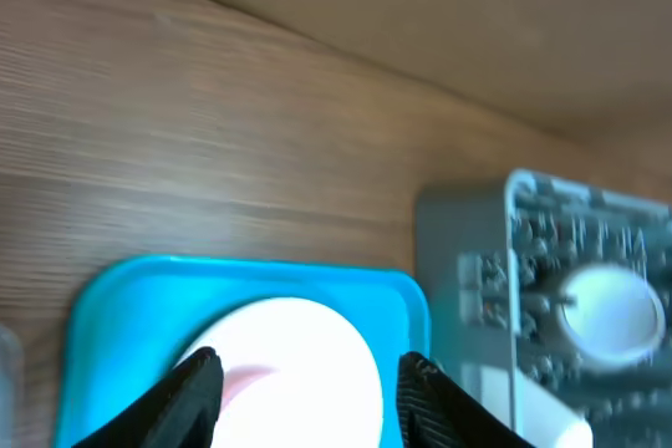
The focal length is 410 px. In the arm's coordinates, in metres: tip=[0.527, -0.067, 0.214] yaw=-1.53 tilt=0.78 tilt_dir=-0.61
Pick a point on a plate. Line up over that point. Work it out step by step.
Plate: at (285, 361)
Going straight down, the gripper lands at: (147, 307)
Error right in the image ≈ 0.104 m
Error up in the image ≈ -0.044 m
Image right, in the arm's axes = (cos(yaw), sin(yaw)) = (cos(-1.53), sin(-1.53)) = (0.041, -0.999)
Image up, in the arm's axes = (-sin(yaw), cos(yaw)) = (0.999, 0.041)
Move = error right × image right + error up × image up = 0.104 × (0.041, -0.999) + (-0.044) × (0.999, 0.041) = (-0.040, -0.106) m
Goal = tip + move = (0.527, -0.067) + (-0.040, -0.106) = (0.487, -0.173) m
Distance to move = √((-0.040)² + (-0.106)²) = 0.113 m
Lined up to begin with (within 0.02 m)? 0.113 ≥ 0.02, so no
